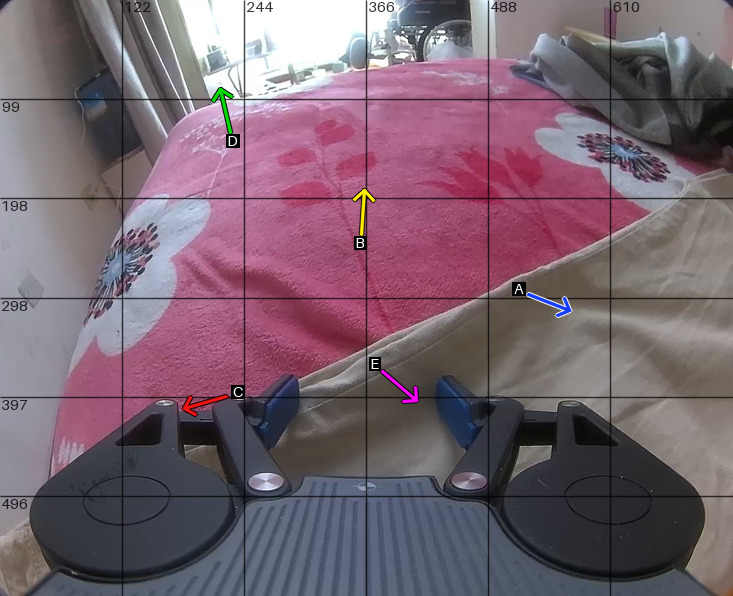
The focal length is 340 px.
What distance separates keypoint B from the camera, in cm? 28.4
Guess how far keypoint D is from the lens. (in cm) 153.5
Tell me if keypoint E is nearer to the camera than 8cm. no
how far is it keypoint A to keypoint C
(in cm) 22.9
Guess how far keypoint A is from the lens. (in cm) 17.2
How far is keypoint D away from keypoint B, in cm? 186.9
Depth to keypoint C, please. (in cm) 17.3
